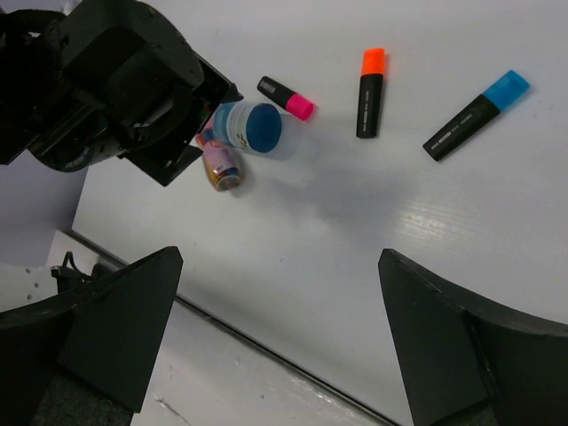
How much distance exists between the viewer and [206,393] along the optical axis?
481 millimetres

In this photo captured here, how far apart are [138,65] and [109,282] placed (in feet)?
0.482

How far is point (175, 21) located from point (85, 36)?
1.839ft

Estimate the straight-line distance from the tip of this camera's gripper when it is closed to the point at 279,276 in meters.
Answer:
0.307

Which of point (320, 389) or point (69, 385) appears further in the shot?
point (320, 389)

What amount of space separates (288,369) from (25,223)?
660 millimetres

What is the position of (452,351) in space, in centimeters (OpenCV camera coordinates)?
(3.7, 3.3, 8.1)

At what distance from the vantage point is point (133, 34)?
0.185 meters

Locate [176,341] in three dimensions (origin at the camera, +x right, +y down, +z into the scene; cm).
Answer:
(-17.6, 19.9, 52.6)

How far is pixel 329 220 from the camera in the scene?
42.1 centimetres

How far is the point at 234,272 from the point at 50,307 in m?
0.412

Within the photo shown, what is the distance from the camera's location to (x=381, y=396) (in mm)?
358

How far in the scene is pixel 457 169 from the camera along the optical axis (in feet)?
1.153

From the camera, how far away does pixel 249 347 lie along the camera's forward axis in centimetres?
45.3

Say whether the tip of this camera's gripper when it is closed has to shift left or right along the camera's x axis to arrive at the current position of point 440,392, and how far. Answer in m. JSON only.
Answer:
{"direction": "right", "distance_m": 0.043}

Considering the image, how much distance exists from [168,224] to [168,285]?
0.473m

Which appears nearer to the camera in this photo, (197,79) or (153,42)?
(153,42)

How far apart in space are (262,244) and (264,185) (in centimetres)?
8.1

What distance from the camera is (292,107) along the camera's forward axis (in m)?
0.458

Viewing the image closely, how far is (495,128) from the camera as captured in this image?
337 mm

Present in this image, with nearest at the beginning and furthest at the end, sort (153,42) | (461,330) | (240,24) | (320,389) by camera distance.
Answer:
(461,330), (153,42), (320,389), (240,24)

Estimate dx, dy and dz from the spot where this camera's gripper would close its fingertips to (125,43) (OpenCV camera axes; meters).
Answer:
(-0.085, -0.110, 0.039)

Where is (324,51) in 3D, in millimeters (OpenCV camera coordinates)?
(43, -212, 463)

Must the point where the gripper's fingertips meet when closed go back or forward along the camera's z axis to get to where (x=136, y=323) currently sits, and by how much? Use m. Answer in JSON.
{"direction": "back", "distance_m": 0.039}

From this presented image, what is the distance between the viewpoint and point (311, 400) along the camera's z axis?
1.296ft

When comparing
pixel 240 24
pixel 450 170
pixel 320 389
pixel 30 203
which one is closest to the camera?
pixel 450 170

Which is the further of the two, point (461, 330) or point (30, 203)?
point (30, 203)
